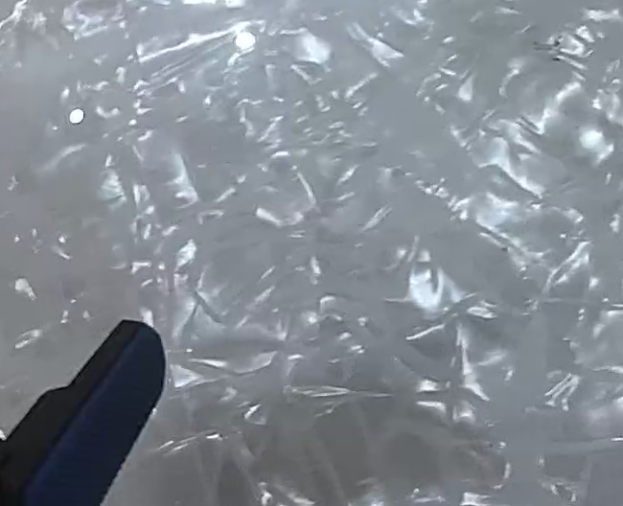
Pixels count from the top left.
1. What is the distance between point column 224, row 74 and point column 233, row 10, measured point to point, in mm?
Estimated: 25 millimeters.
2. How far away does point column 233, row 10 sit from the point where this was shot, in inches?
About 7.0 inches from the camera.
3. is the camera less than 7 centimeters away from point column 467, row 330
no
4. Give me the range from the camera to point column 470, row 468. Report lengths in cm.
Around 13.7 centimeters.
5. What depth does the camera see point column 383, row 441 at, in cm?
Point column 383, row 441 sits about 14.1 centimeters away.
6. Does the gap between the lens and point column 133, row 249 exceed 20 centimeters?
no
